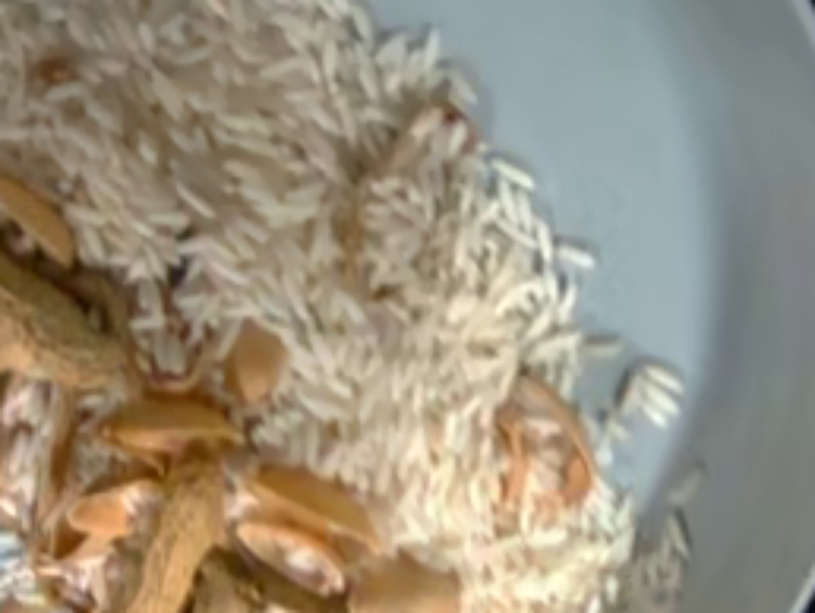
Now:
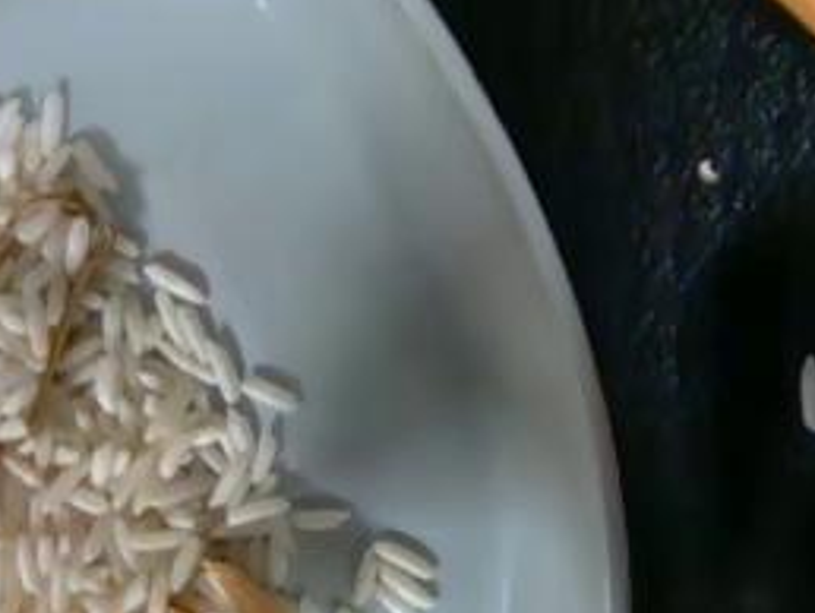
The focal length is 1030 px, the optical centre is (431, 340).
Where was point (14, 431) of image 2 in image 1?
[401, 277]
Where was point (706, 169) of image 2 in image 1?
out of view
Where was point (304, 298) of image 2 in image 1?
[610, 185]
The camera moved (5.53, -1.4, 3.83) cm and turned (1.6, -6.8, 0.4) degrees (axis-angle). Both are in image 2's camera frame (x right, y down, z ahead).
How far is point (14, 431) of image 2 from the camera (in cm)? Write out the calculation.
In image 1: (401, 277)
Lens distortion: small
Without the rotation = (401, 277) rotated by (-1.6, 6.8, -0.4) degrees = (523, 305)
Parallax in x = 523 - 14 = 509 px
Pixels from centre = 523 - 431 = 92 px
Depth = (focal length · move right - pixels from centre · move ahead) / parallax = (1030 · 5.53 - 92 · 3.83) / 509 = (5695.9 - 352.36) / 509 = 5343.54 / 509 = 10.5 cm
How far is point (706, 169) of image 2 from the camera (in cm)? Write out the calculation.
In image 1: out of view, so can't triangulate
Depth by eye ≈ 9.2 cm
